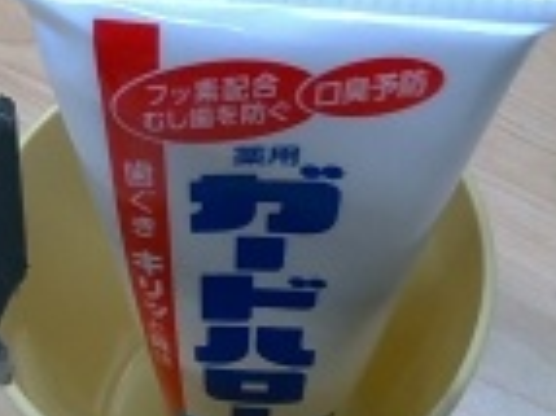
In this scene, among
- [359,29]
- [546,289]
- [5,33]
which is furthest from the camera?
[5,33]

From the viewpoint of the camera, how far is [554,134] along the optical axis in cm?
28.1

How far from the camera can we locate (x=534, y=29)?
0.089m

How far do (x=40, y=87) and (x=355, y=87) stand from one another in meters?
0.218

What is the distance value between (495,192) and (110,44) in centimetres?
19.6

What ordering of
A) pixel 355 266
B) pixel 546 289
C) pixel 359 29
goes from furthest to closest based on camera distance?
pixel 546 289 > pixel 355 266 > pixel 359 29

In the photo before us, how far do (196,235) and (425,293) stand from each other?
5.8cm

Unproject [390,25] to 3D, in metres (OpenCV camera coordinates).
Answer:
(0.012, -0.019, 0.089)

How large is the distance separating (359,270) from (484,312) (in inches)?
0.97

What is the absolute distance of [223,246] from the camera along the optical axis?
0.390 ft

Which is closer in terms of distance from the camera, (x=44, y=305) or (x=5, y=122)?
(x=5, y=122)

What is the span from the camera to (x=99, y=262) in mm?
179

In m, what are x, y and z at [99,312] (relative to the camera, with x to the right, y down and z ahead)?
(-0.040, 0.023, 0.188)

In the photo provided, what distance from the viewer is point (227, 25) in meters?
0.090

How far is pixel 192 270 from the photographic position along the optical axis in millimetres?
124

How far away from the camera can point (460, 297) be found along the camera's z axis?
0.477 feet

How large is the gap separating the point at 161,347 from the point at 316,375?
2.6 cm

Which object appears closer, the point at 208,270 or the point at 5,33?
the point at 208,270

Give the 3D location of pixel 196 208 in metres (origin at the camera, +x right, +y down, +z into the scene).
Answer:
(-0.011, 0.000, 0.113)

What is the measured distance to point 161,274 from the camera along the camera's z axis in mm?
125

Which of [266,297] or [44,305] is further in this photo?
[44,305]

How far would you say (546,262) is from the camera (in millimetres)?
255
